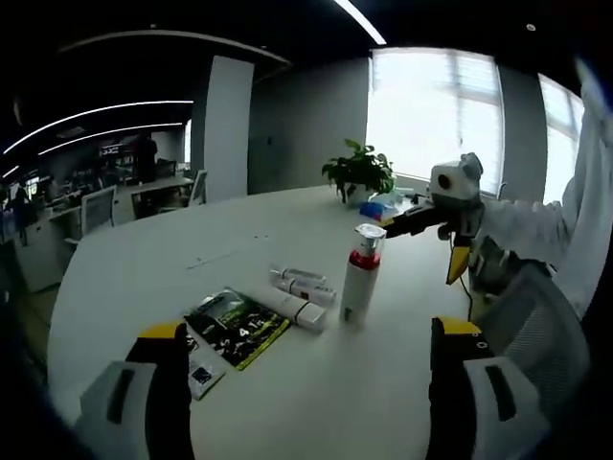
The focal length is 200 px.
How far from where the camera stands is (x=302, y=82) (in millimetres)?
2666

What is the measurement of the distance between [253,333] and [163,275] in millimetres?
286

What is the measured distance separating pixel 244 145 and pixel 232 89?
3.028 ft

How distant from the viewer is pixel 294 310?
0.984ft

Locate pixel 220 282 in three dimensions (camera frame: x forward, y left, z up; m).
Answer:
(0.393, 0.190, -0.111)

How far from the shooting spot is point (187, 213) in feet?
2.745

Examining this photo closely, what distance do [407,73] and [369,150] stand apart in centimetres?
190.5

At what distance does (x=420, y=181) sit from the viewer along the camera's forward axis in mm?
2103

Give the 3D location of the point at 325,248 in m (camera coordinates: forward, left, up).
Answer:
(0.579, -0.043, -0.053)

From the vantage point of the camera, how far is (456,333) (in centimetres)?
7.2

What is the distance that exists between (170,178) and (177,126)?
10.037 feet

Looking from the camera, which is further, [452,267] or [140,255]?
[140,255]

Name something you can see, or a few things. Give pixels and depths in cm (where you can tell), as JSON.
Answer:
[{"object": "small dark sachet", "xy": [202, 374], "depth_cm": 18.9}, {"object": "flat black-and-green printed packet", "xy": [236, 328], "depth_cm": 27.9}, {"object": "green potted plant", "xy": [361, 171], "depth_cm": 99.1}, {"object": "clear cap", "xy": [370, 243]}, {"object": "round white table", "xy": [144, 278], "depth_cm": 35.3}]

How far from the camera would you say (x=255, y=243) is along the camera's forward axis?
581mm

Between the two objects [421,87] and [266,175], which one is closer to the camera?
[421,87]

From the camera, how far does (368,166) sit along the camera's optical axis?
985mm

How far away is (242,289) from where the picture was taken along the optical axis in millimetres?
376

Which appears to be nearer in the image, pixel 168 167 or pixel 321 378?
pixel 321 378
